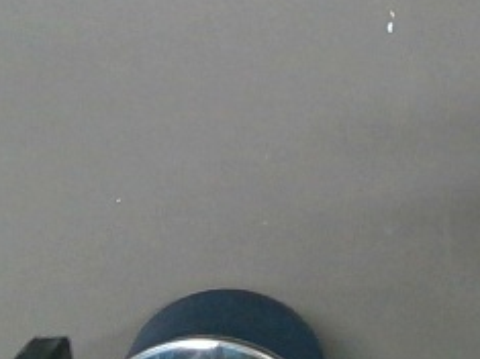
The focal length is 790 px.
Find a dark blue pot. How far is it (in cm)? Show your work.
Position in the image: (233, 319)
Opposite edges: (156, 314), (323, 355)
Apparent span = √((323 − 156)² + (355 − 314)²) = 172 px
True span ≈ 12.9 cm
Depth = focal length × true span / apparent span = 790 × 12.9 / 172 = 59.2 cm
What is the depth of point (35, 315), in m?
0.605
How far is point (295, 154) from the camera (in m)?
0.582
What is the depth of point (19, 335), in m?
0.608
